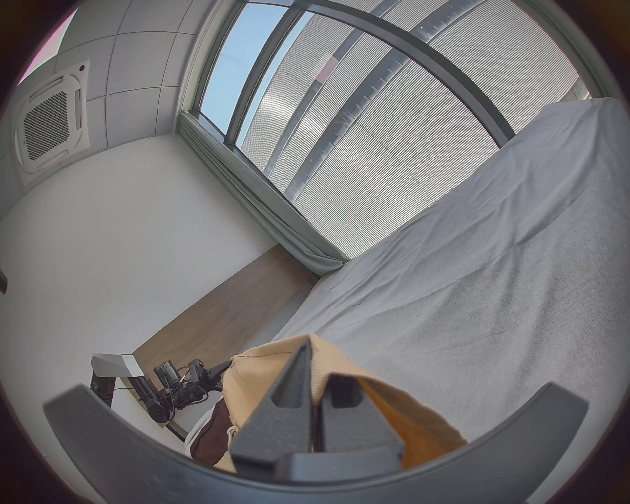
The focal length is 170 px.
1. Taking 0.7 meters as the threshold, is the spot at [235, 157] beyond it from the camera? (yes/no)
yes
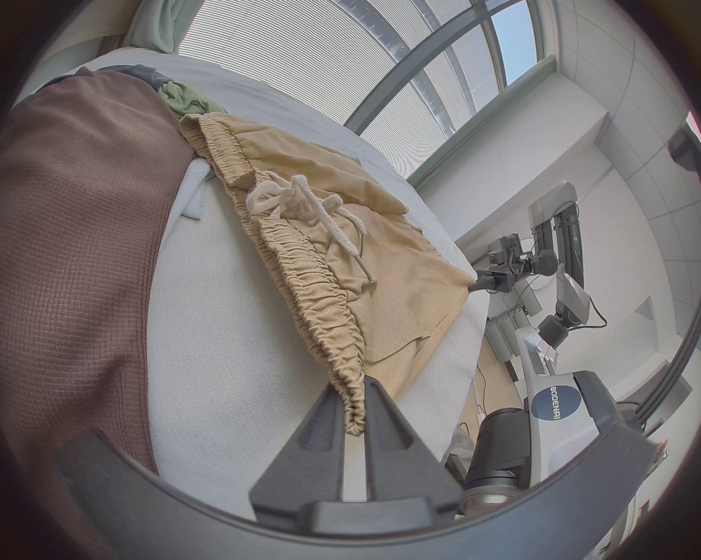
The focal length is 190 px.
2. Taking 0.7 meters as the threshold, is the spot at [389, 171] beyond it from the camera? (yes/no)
yes
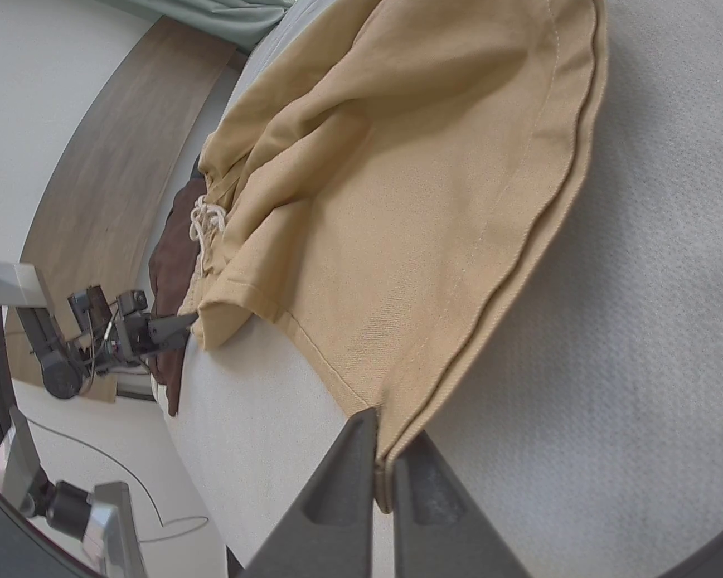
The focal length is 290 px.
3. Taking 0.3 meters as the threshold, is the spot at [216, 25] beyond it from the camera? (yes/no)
yes
